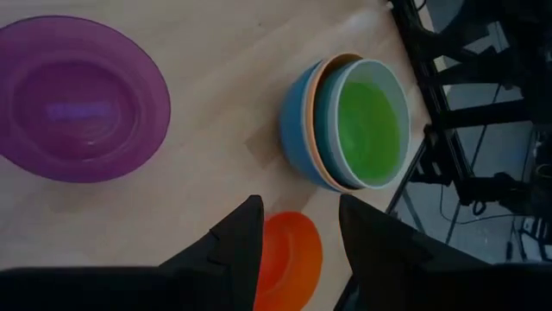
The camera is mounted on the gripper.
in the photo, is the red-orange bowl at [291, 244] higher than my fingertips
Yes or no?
No
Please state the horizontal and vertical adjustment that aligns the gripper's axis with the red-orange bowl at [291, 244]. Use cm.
Right: 0.8 centimetres, down: 17.7 centimetres
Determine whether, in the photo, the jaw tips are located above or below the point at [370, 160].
Below
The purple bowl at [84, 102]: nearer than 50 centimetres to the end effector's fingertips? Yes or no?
Yes
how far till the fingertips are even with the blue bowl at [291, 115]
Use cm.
21.9 centimetres
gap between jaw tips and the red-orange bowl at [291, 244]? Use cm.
27.4 centimetres
